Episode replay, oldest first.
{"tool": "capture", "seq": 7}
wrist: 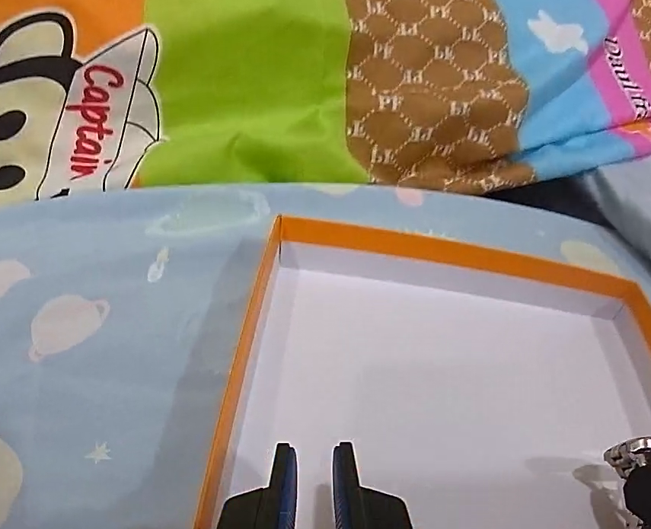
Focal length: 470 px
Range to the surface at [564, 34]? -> Close to 36.3 centimeters.
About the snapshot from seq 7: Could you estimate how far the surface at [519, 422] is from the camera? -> About 17.9 centimeters.
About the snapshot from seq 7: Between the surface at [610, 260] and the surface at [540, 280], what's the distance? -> Around 12.4 centimeters.
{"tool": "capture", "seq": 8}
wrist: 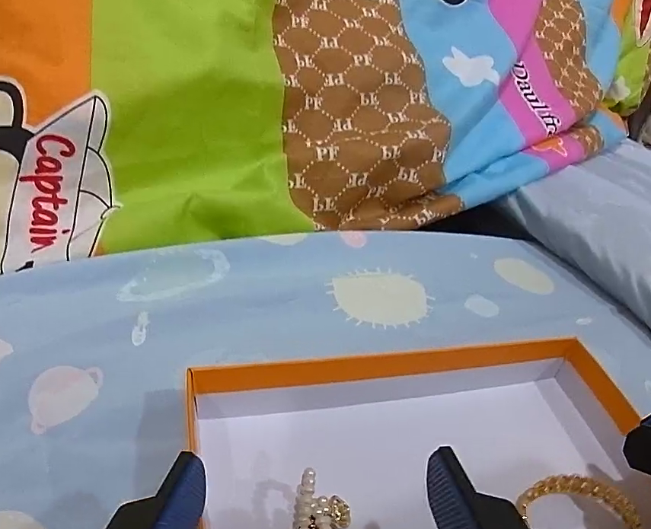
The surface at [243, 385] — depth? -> About 18.7 centimeters from the camera.
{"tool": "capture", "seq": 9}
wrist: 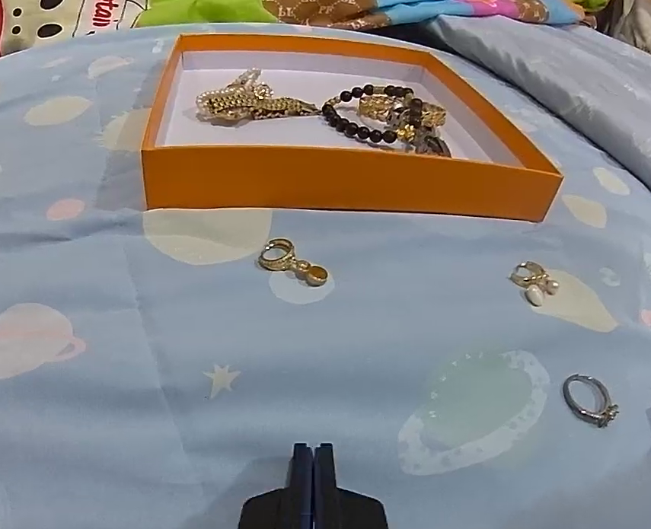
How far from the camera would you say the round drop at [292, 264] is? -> Roughly 18.4 centimeters from the viewpoint.
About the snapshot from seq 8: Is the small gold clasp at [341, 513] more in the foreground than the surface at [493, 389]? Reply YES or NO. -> YES
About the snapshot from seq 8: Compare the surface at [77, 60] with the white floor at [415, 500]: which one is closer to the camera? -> The white floor at [415, 500] is closest.
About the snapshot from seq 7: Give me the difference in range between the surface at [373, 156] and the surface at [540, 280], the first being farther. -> Estimated 9.1 centimeters.
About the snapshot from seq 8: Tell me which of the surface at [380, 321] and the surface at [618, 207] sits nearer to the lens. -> The surface at [380, 321], by the look of it.
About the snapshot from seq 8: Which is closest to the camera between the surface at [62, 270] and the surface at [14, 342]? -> Pretty sure it's the surface at [14, 342].
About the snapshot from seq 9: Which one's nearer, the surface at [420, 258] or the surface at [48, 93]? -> That's the surface at [420, 258].
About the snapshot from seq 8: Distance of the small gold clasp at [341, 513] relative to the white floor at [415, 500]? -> It comes to 3.4 centimeters.
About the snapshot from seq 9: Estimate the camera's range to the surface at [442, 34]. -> The camera is 53.0 centimeters from the surface at [442, 34].
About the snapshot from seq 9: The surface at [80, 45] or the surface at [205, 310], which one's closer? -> The surface at [205, 310], it seems.
